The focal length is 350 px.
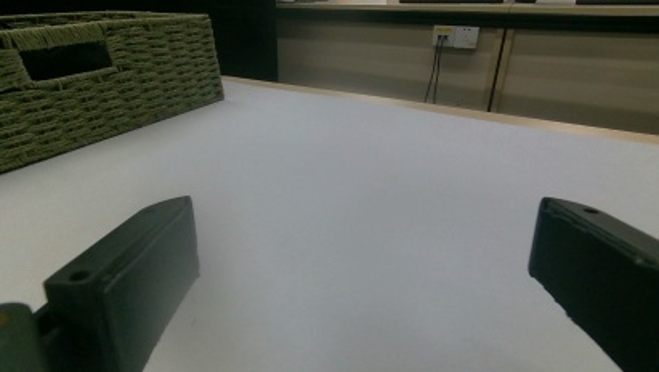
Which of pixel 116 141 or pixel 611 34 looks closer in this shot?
pixel 116 141

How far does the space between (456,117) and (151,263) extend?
430 millimetres

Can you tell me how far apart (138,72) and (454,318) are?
1.395 feet

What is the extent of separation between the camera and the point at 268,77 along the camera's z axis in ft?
4.717

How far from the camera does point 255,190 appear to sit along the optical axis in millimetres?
296

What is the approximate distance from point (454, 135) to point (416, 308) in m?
0.254

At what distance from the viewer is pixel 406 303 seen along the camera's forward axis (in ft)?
0.616

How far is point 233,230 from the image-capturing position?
24.8 centimetres

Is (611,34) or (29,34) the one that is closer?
(29,34)

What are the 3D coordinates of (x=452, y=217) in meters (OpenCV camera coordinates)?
(0.091, 0.023, 0.255)

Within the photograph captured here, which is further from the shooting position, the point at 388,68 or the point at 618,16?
the point at 388,68

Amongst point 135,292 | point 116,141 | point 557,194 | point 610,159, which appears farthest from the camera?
point 116,141

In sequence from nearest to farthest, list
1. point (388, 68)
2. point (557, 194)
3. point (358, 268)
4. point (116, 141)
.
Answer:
point (358, 268) → point (557, 194) → point (116, 141) → point (388, 68)

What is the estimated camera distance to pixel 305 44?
171.1 centimetres

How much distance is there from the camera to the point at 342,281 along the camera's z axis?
20.3 centimetres

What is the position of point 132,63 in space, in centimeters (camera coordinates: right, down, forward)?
(-23.0, -14.3, 40.5)

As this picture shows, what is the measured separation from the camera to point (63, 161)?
349 mm

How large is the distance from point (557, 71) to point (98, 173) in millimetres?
1481

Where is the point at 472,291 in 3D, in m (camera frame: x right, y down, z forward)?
(0.080, 0.059, 0.194)

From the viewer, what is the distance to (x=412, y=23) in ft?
4.651

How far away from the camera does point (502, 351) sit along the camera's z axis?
16.2 cm

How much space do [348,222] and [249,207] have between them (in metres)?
0.079

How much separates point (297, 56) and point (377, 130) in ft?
4.918
